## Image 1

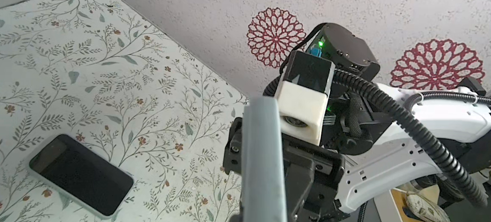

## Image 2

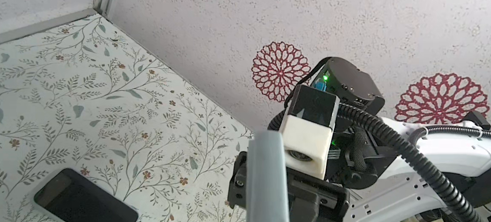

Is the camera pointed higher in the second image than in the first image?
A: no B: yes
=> B: yes
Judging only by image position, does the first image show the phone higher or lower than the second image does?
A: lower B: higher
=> B: higher
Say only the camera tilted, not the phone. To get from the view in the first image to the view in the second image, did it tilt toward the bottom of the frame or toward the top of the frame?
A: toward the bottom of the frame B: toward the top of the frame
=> B: toward the top of the frame
